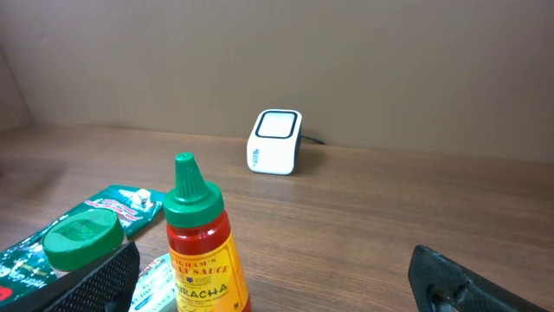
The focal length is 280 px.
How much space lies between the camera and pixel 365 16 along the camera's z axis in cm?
51.3

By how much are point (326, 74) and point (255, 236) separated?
1.199ft

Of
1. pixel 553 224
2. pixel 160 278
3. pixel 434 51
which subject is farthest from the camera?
pixel 434 51

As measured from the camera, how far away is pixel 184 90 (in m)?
0.692

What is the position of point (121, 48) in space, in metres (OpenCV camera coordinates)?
(-0.379, -0.263, 0.692)

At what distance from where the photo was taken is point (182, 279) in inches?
7.80

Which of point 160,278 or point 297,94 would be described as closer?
point 160,278

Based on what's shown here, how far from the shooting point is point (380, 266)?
32.3cm

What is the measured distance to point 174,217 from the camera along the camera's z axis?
18.0cm

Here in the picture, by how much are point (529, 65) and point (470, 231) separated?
328 millimetres

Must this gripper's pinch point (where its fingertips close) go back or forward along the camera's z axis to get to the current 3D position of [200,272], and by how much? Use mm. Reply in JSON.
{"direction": "forward", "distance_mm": 98}

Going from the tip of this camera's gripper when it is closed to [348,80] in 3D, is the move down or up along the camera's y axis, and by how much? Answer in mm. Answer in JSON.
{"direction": "up", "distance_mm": 187}

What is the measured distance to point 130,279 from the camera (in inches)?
3.54

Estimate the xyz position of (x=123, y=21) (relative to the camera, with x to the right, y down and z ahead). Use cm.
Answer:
(-35.6, -31.5, 65.7)

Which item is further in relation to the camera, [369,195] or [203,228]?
[369,195]

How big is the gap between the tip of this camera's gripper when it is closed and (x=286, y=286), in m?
0.234

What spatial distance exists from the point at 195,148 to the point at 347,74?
375 mm

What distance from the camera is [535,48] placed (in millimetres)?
463

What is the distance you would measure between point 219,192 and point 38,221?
0.405 m

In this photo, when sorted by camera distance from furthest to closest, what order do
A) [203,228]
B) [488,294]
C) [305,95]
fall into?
[305,95]
[203,228]
[488,294]

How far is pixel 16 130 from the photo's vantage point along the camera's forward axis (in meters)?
0.833

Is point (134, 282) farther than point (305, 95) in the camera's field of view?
No

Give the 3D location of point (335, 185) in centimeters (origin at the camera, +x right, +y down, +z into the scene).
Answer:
(10.6, 5.4, 48.7)

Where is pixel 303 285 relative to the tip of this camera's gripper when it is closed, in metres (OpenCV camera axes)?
(0.032, 0.106, 0.208)

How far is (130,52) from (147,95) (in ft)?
0.361

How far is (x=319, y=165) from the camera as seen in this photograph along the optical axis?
1.824ft

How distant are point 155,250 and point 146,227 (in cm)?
5.5
